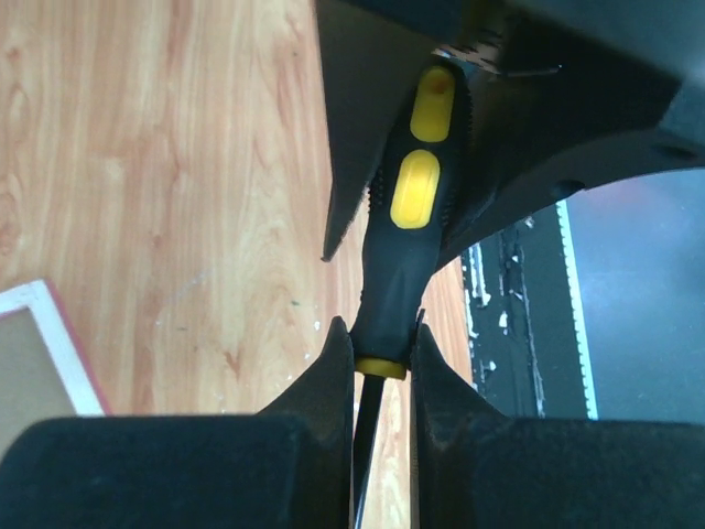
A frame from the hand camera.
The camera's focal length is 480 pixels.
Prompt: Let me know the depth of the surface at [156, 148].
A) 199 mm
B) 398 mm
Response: B

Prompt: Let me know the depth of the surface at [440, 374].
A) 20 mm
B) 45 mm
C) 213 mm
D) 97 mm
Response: D

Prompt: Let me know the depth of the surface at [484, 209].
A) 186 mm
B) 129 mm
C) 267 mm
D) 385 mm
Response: B

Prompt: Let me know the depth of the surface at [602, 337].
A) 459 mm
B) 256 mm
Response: A

